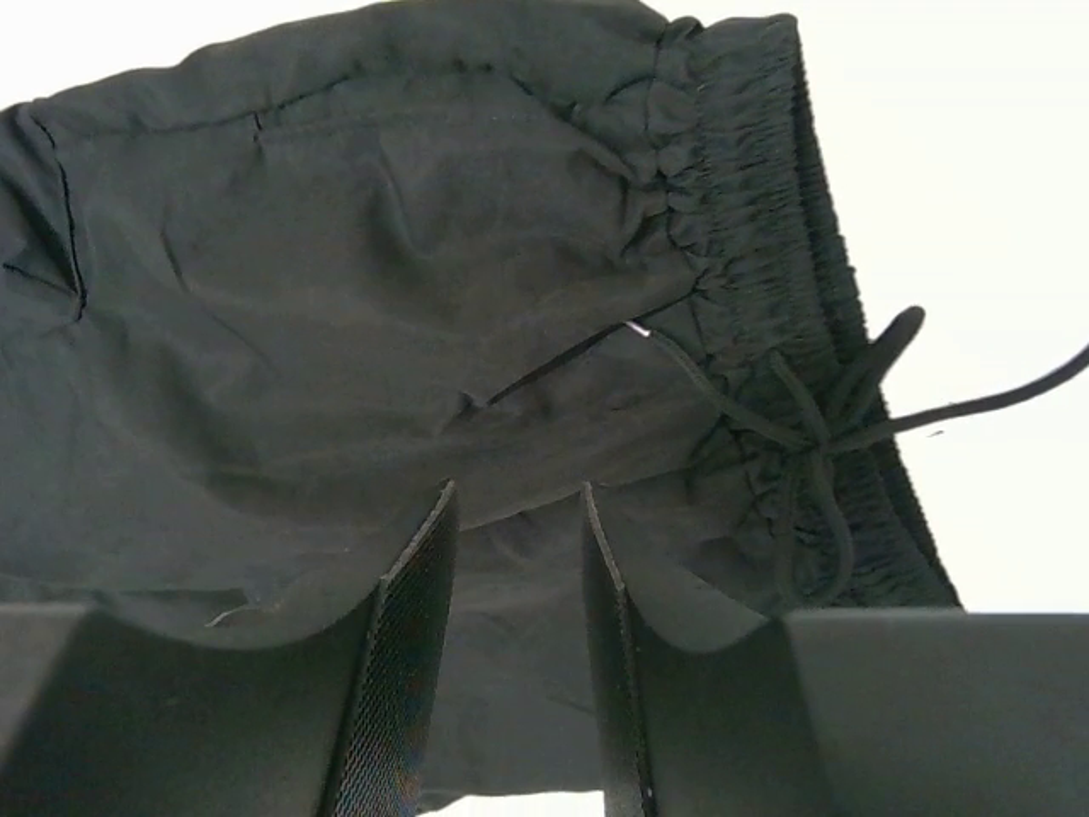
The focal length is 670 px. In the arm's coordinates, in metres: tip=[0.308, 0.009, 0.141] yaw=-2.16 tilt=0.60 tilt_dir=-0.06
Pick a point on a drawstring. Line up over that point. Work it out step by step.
Drawstring: at (817, 460)
Where the gripper would land: (622, 363)
Offset right in the image ≈ 0.070 m
Offset up in the image ≈ -0.026 m
Image right, in the arm's axes = (cos(yaw), sin(yaw)) = (cos(-2.16), sin(-2.16)) = (-0.556, -0.831)
Image up, in the arm's axes = (-sin(yaw), cos(yaw)) = (0.831, -0.556)
Move = offset right · image right + offset up · image up = 0.070 · (-0.556, -0.831) + (-0.026) · (0.831, -0.556) = (-0.061, -0.044) m
Goal = tip + move = (0.308, 0.009) + (-0.061, -0.044) = (0.247, -0.035) m
Length of the move = √((-0.061)² + (-0.044)²) = 0.075 m
Lined up already (within 0.02 m)? 0.075 ≥ 0.02, so no
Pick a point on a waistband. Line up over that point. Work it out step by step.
Waistband: at (766, 256)
Where the gripper would land: (622, 363)
Offset right in the image ≈ 0.045 m
Offset up in the image ≈ 0.041 m
Image right, in the arm's axes = (cos(yaw), sin(yaw)) = (cos(-2.16), sin(-2.16)) = (-0.556, -0.831)
Image up, in the arm's axes = (-sin(yaw), cos(yaw)) = (0.831, -0.556)
Move = offset right · image right + offset up · image up = 0.045 · (-0.556, -0.831) + 0.041 · (0.831, -0.556) = (0.009, -0.060) m
Goal = tip + move = (0.308, 0.009) + (0.009, -0.060) = (0.317, -0.051) m
Length of the move = √(0.009² + (-0.060)²) = 0.061 m
Lined up already (within 0.02 m)? 0.061 ≥ 0.02, so no
